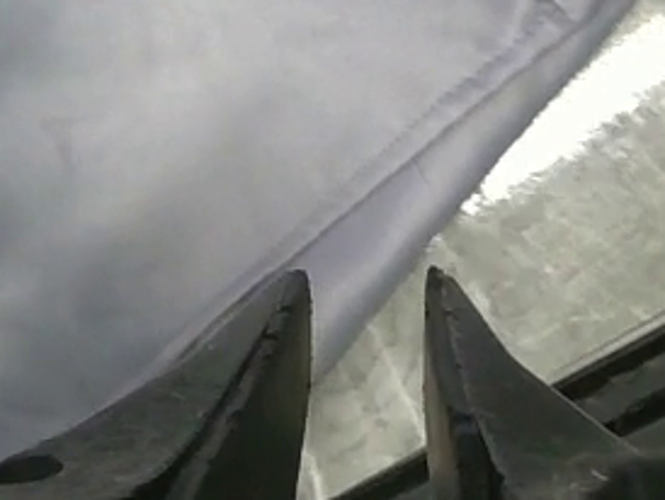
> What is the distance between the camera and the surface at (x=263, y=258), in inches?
10.8 in.
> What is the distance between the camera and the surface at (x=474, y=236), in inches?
9.8 in.
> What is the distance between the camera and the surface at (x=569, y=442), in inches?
3.3 in.
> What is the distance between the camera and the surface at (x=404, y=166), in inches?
9.5 in.
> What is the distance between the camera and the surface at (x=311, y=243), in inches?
10.4 in.
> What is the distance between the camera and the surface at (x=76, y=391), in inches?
13.2 in.
